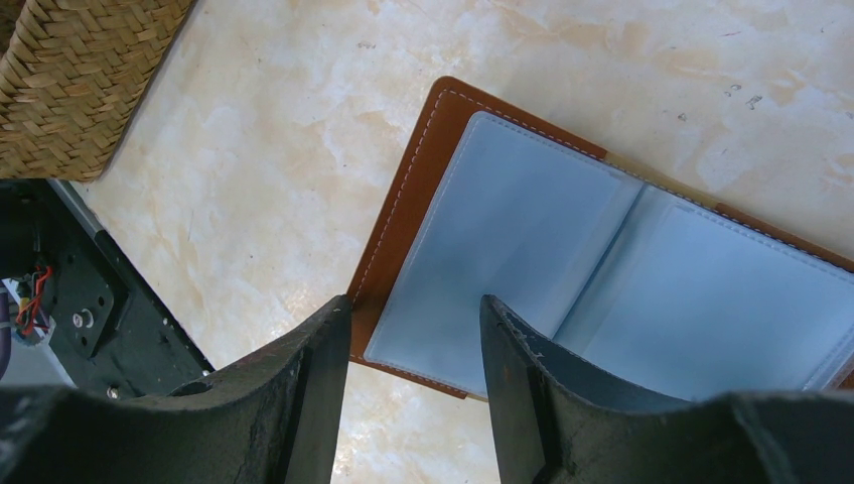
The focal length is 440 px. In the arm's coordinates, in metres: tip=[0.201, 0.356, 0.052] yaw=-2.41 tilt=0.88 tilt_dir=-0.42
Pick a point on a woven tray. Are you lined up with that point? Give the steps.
Woven tray: at (87, 44)
Spot straight below the gripper: (415, 304)
Offset right in the image: about -0.174 m
Offset up in the image: about 0.110 m
Image right, in the arm's axes = (cos(yaw), sin(yaw)) = (cos(-2.41), sin(-2.41)) = (-0.744, -0.668)
Image up, in the arm's axes = (-sin(yaw), cos(yaw)) = (0.668, -0.744)
Move = offset right * image right + offset up * image up = -0.174 * (-0.744, -0.668) + 0.110 * (0.668, -0.744) = (0.203, 0.034) m
Goal = tip + move = (0.201, 0.356) + (0.203, 0.034) = (0.404, 0.390) m
Distance to move = sqrt(0.203^2 + 0.034^2) = 0.206 m
Lined up (within 0.02 m)? 0.206 >= 0.02, so no
